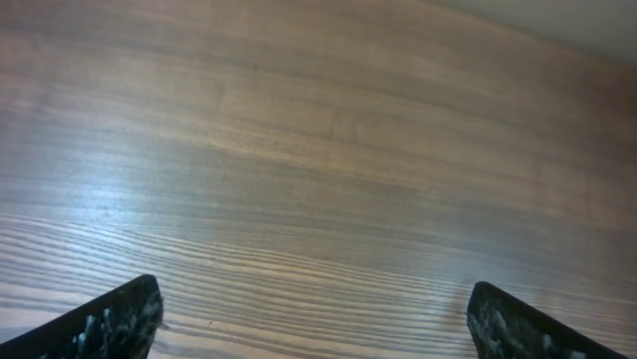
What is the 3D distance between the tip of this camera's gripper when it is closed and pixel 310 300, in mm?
325

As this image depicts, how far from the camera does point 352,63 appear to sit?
527 mm

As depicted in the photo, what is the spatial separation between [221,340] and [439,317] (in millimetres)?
282

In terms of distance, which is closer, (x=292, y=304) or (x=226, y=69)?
(x=292, y=304)

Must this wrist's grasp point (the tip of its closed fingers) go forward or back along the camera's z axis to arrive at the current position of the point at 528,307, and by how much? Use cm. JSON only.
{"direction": "back", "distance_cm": 2.0}

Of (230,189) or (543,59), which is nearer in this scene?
(230,189)

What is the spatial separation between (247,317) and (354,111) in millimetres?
325

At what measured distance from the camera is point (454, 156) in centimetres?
52.1

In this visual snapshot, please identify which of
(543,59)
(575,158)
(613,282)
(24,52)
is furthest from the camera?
(543,59)

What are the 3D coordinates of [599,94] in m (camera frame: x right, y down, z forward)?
(0.579, -0.178, 0.660)

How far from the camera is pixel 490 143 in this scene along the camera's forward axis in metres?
0.55

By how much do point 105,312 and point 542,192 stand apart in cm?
63.7

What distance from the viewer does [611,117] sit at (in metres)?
0.65

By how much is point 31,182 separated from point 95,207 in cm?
7.4

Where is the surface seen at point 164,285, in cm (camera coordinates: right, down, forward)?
(-17.6, 12.0, 36.6)

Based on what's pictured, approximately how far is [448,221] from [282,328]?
28.1cm

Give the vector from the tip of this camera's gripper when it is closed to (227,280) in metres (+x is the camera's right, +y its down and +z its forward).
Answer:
(-0.108, 0.085, 0.288)

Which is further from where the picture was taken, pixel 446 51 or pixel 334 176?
pixel 446 51

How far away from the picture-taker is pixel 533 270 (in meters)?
0.49

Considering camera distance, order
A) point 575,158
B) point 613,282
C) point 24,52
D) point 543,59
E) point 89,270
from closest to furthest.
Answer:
point 89,270 < point 24,52 < point 613,282 < point 575,158 < point 543,59

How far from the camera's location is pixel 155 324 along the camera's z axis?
9.4cm

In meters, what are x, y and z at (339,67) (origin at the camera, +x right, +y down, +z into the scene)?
(0.033, -0.181, 0.517)

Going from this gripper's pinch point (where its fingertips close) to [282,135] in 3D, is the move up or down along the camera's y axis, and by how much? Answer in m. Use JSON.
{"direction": "up", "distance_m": 0.098}

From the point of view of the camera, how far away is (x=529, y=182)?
0.54 meters

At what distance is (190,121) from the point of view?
431 mm

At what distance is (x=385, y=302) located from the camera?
1.384 feet

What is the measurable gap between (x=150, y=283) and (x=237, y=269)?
31.4 centimetres
